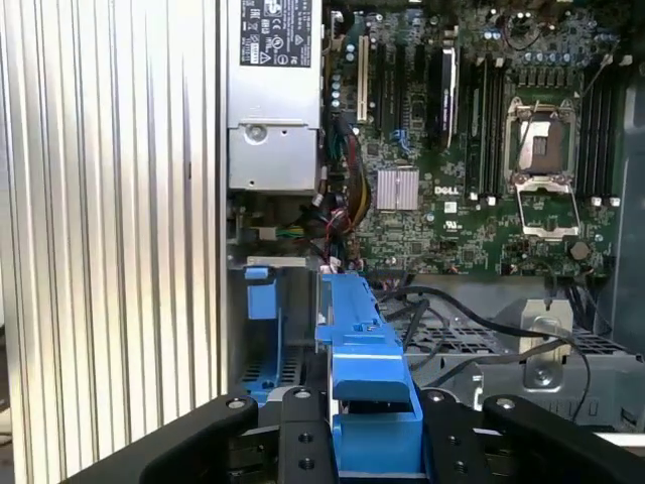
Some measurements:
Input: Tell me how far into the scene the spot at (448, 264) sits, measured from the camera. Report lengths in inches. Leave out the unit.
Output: 17.9
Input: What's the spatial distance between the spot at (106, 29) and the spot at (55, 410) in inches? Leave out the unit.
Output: 18.1
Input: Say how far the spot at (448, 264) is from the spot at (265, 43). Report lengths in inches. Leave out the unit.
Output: 11.8
